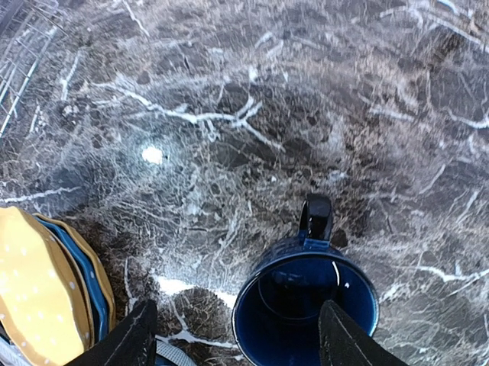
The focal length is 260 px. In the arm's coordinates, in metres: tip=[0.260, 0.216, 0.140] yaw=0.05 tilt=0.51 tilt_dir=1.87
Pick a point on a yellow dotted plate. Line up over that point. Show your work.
Yellow dotted plate: pixel (102, 278)
Where the gripper would land: (250, 279)
Offset right in the picture ≈ -0.154 m
Offset up in the picture ≈ -0.037 m
Picture right, in the arm's axes = (cos(yaw), sin(yaw)) = (cos(0.05), sin(0.05)) = (0.999, 0.050)
Picture up, in the arm's axes = (-sin(yaw), cos(yaw)) = (-0.050, 0.999)
Move = offset right · picture right + offset up · picture up = -0.154 · (0.999, 0.050) + (-0.037) · (-0.050, 0.999) = (-0.152, -0.045) m
Goal = tip + move = (0.260, 0.216) + (-0.152, -0.045) = (0.108, 0.171) m
Length of the move = √((-0.152)² + (-0.045)²) = 0.159 m
Lined up to begin with (within 0.02 m)? 0.159 ≥ 0.02, so no
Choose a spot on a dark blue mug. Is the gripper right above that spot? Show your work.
Dark blue mug: pixel (301, 274)
Where the gripper would land: (250, 279)
Offset right in the picture ≈ 0.037 m
Offset up in the picture ≈ -0.021 m
Picture right, in the arm's axes = (cos(yaw), sin(yaw)) = (cos(0.05), sin(0.05)) = (0.999, 0.050)
Picture up, in the arm's axes = (-sin(yaw), cos(yaw)) = (-0.050, 0.999)
Move = offset right · picture right + offset up · picture up = 0.037 · (0.999, 0.050) + (-0.021) · (-0.050, 0.999) = (0.038, -0.019) m
Goal = tip + move = (0.260, 0.216) + (0.038, -0.019) = (0.298, 0.197) m
Length of the move = √(0.038² + (-0.019)²) = 0.042 m
Lined up (within 0.02 m)? 0.042 ≥ 0.02, so no
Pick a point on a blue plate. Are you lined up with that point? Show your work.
Blue plate: pixel (97, 299)
Where the gripper would land: (250, 279)
Offset right in the picture ≈ -0.147 m
Offset up in the picture ≈ -0.051 m
Picture right, in the arm's axes = (cos(yaw), sin(yaw)) = (cos(0.05), sin(0.05)) = (0.999, 0.050)
Picture up, in the arm's axes = (-sin(yaw), cos(yaw)) = (-0.050, 0.999)
Move = offset right · picture right + offset up · picture up = -0.147 · (0.999, 0.050) + (-0.051) · (-0.050, 0.999) = (-0.144, -0.058) m
Goal = tip + move = (0.260, 0.216) + (-0.144, -0.058) = (0.116, 0.158) m
Length of the move = √((-0.144)² + (-0.058)²) = 0.155 m
Lined up (within 0.02 m)? 0.155 ≥ 0.02, so no
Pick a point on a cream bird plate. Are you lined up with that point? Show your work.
Cream bird plate: pixel (43, 310)
Where the gripper would land: (250, 279)
Offset right in the picture ≈ -0.212 m
Offset up in the picture ≈ -0.072 m
Picture right, in the arm's axes = (cos(yaw), sin(yaw)) = (cos(0.05), sin(0.05)) = (0.999, 0.050)
Picture up, in the arm's axes = (-sin(yaw), cos(yaw)) = (-0.050, 0.999)
Move = offset right · picture right + offset up · picture up = -0.212 · (0.999, 0.050) + (-0.072) · (-0.050, 0.999) = (-0.208, -0.083) m
Goal = tip + move = (0.260, 0.216) + (-0.208, -0.083) = (0.052, 0.133) m
Length of the move = √((-0.208)² + (-0.083)²) = 0.224 m
Lined up (within 0.02 m)? 0.224 ≥ 0.02, so no
